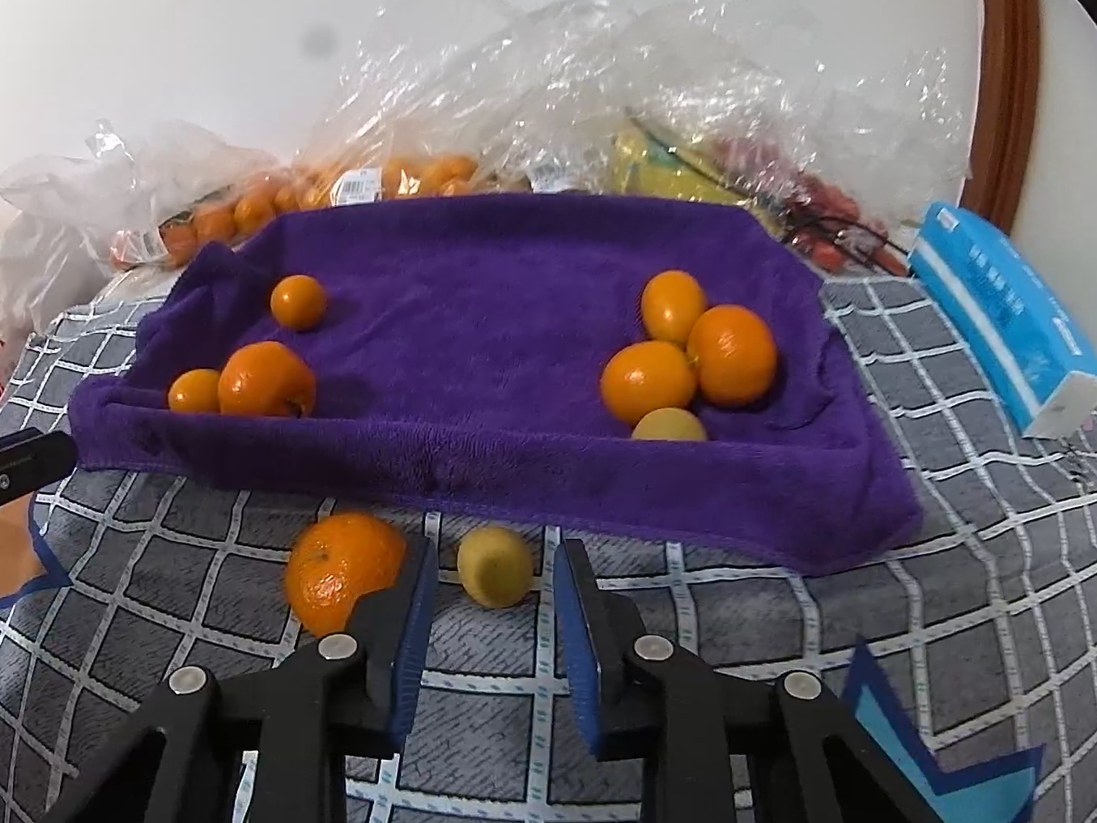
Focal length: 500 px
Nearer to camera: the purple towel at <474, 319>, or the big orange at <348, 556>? The big orange
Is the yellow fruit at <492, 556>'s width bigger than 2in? No
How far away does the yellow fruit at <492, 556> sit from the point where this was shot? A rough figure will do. 6in
